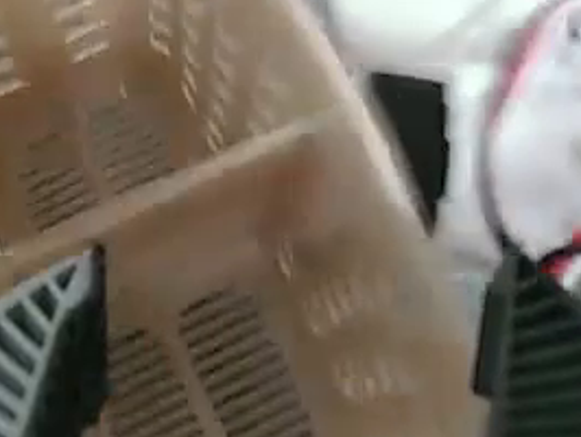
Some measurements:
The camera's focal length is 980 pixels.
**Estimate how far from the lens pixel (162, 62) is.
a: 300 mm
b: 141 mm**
a

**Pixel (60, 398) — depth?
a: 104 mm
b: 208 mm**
a

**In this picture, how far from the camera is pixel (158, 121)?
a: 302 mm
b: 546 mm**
a

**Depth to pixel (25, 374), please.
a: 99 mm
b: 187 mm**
a

